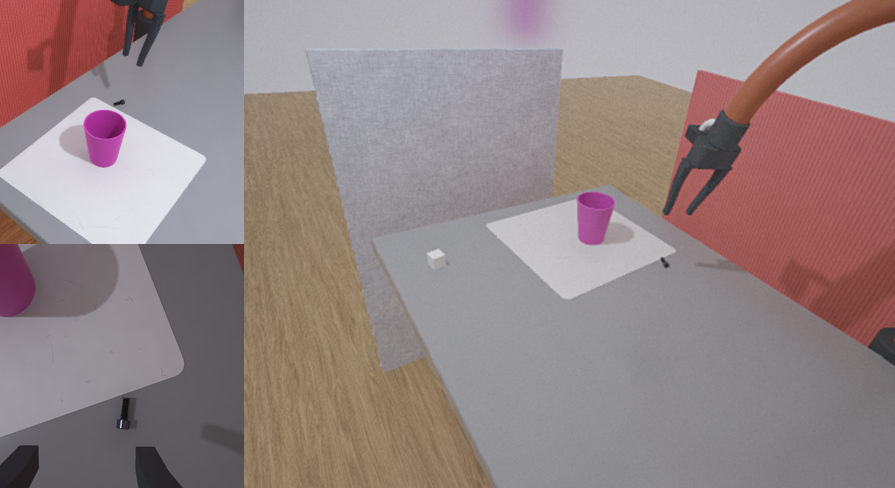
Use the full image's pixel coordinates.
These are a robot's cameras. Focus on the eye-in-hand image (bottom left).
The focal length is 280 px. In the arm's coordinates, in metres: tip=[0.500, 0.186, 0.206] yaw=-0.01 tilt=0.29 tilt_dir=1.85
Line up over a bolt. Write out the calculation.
Bolt: pixel (123, 418)
Spot straight below the gripper: (111, 430)
Gap right in the picture ≈ 0.012 m
Gap up in the picture ≈ 0.012 m
Picture right, in the arm's axes = (cos(yaw), sin(yaw)) = (cos(-0.01), sin(-0.01)) = (1.000, -0.010)
Picture up, in the arm's axes = (-sin(yaw), cos(yaw)) = (0.010, 1.000)
Move = gap right × picture right + gap up × picture up = 0.012 × (1.000, -0.010) + 0.012 × (0.010, 1.000) = (0.012, 0.012) m
New position = tip + move = (0.500, 0.186) + (0.012, 0.012) = (0.512, 0.198) m
Distance to move = √(0.012² + 0.012²) = 0.017 m
Lined up to begin with (within 0.02 m)? 0.017 < 0.02, so yes
